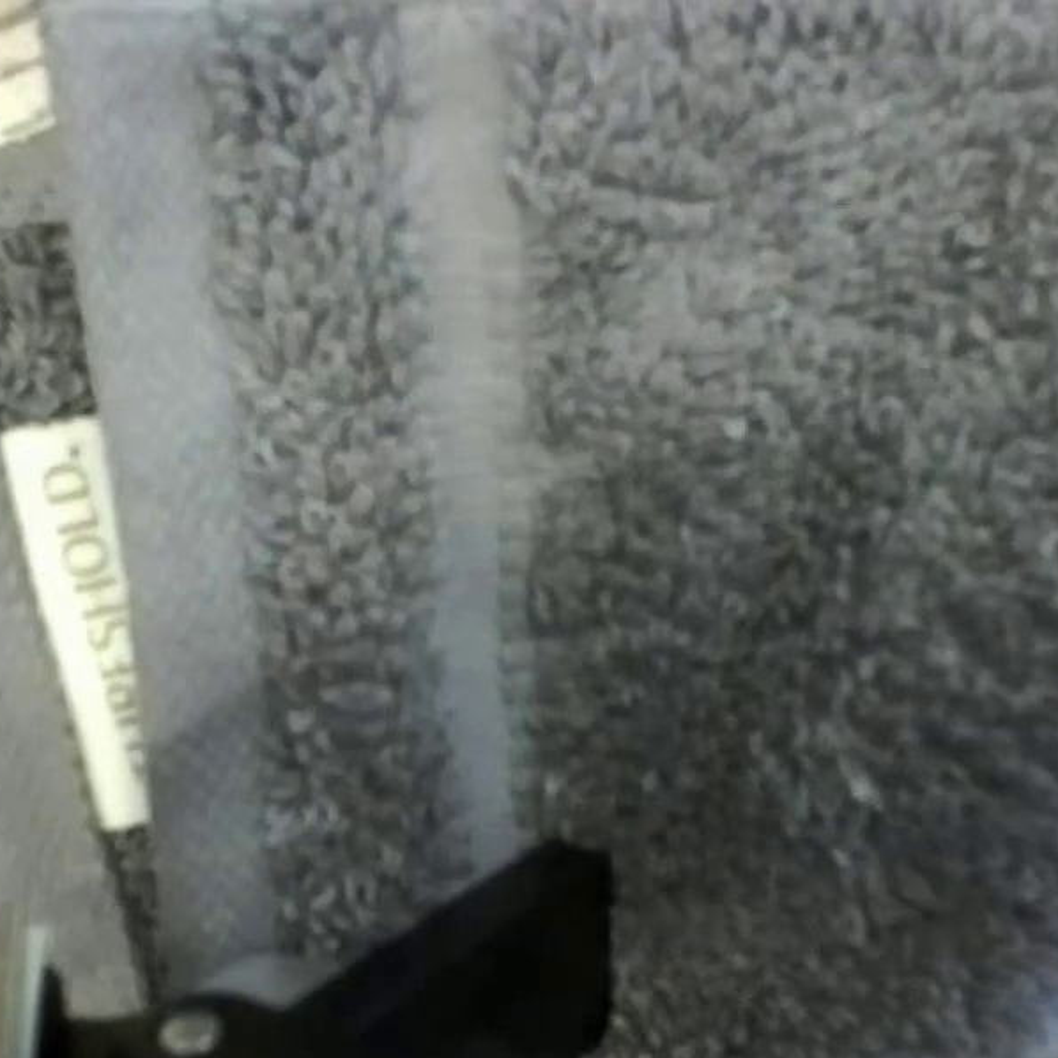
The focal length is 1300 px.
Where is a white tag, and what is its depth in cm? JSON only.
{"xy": [59, 466], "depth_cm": 12.2}
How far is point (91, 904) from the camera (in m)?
0.129
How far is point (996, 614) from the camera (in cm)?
12.9
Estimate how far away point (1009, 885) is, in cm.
13.6
